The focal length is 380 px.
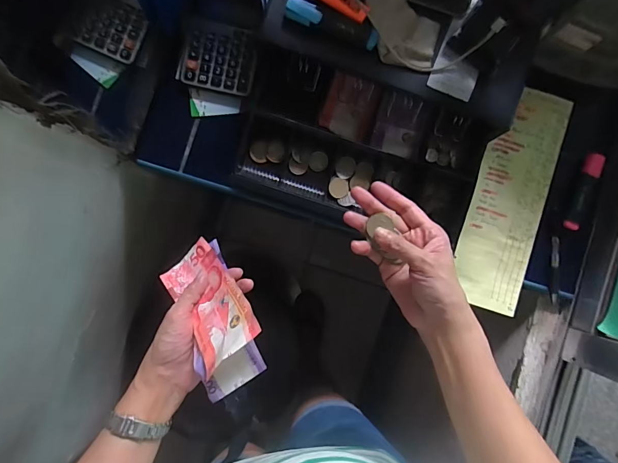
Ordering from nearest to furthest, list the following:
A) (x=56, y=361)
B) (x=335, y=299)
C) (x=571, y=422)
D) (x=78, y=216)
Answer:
(x=78, y=216)
(x=56, y=361)
(x=571, y=422)
(x=335, y=299)

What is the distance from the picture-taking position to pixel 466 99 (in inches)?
18.65

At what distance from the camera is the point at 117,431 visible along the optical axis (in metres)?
0.32

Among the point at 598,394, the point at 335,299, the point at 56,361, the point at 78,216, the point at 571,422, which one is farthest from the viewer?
the point at 598,394

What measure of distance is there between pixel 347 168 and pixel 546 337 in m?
0.42

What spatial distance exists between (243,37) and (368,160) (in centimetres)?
25.1

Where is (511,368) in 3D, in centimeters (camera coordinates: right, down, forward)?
(32.1, 21.8, 59.8)

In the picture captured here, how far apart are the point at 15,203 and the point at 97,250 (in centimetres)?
20.5

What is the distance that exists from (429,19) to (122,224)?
1.724 feet

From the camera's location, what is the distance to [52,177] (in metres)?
0.40

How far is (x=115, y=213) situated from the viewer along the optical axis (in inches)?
22.36

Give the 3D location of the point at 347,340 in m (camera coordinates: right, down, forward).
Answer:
(0.133, 0.378, 1.292)

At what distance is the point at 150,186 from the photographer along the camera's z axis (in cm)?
65.7

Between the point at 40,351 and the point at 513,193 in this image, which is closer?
the point at 40,351

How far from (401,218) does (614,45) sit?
1.288 ft

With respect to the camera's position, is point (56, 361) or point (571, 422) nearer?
point (56, 361)

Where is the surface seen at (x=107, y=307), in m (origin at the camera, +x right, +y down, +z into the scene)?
(-0.341, 0.130, 0.634)

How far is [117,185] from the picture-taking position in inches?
21.47

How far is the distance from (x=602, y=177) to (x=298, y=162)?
0.47m

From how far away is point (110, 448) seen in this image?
316mm

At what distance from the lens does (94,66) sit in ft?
1.80

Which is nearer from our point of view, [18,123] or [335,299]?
[18,123]

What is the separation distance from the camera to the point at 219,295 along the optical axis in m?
0.38
